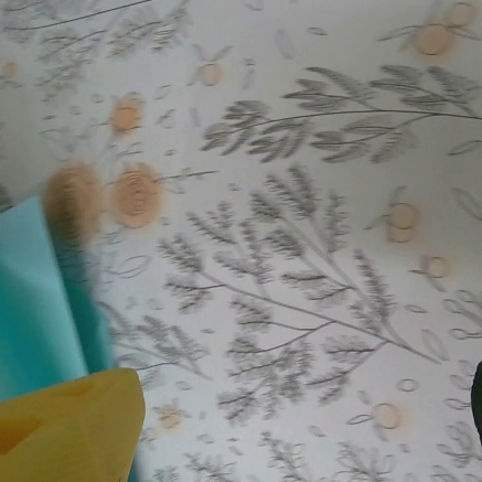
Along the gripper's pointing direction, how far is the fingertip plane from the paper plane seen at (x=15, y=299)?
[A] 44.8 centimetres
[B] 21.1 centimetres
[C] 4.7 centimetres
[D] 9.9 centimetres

D

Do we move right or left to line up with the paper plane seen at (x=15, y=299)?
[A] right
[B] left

B

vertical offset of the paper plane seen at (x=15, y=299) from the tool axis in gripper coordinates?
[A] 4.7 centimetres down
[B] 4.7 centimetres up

A

